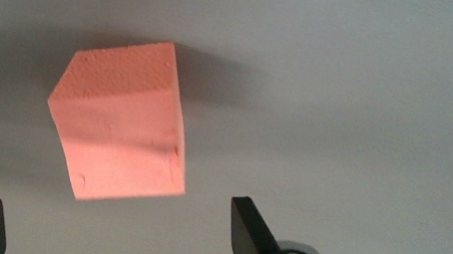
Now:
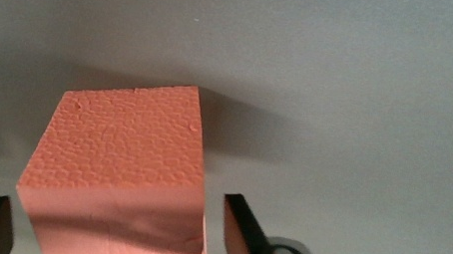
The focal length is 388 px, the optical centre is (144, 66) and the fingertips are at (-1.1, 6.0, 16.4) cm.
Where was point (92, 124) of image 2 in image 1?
[97, 67]
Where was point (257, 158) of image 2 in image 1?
[233, 105]
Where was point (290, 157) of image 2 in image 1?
[261, 104]
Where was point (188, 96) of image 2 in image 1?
[166, 48]
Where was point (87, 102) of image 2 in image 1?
[93, 56]
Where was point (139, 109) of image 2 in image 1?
[130, 57]
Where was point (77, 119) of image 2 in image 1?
[86, 65]
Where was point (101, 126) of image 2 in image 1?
[103, 67]
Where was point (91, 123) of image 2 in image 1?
[96, 66]
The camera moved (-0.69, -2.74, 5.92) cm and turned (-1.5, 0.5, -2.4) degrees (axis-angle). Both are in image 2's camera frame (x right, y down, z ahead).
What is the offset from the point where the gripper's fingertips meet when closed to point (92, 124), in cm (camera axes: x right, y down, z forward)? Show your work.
In image 1: (97, 67)
Lens distortion: small
Without the rotation = (97, 67) rotated by (1.5, -0.5, 2.4) degrees = (94, 55)
Disparity in y = 55 − 124 = -69 px
Pixels from centre = 55 − 66 = -11 px
Depth = (focal length × move down − pixels from centre × move ahead) / disparity = (388 × (-2.74) − (-11) × 5.92) / (-69) = (-1063.12 − (-65.12)) / (-69) = -998 / (-69) = 14.5 cm
Right of the camera = (x − centre x) × depth / focal length = (92 − 144) × 14.5 / 388 = -1.9 cm
Down from the camera = (y − centre y) × depth / focal length = (124 − 66) × 14.5 / 388 = 2.2 cm
From the fingertips = (right, down, depth) − fingertips = (-1.9, 2.2, 14.5) − (-1.1, 6.0, 16.4) = (-0.8, -3.8, -1.9) cm
Between the fingers? no
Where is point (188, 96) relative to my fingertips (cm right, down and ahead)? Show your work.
In image 1: (166, 48)
Lens distortion: small
Without the rotation = (166, 48) rotated by (1.5, -0.5, 2.4) degrees = (164, 39)
Disparity in y = 39 − 96 = -57 px
Pixels from centre = 39 − 66 = -27 px
Depth = (focal length × move down − pixels from centre × move ahead) / disparity = (388 × (-2.74) − (-27) × 5.92) / (-57) = (-1063.12 − (-159.84)) / (-57) = -903.28 / (-57) = 15.8 cm
Right of the camera = (x − centre x) × depth / focal length = (188 − 144) × 15.8 / 388 = 1.8 cm
Down from the camera = (y − centre y) × depth / focal length = (96 − 66) × 15.8 / 388 = 1.2 cm
From the fingertips = (right, down, depth) − fingertips = (1.8, 1.2, 15.8) − (-1.1, 6.0, 16.4) = (2.9, -4.8, -0.6) cm
Between the fingers? no
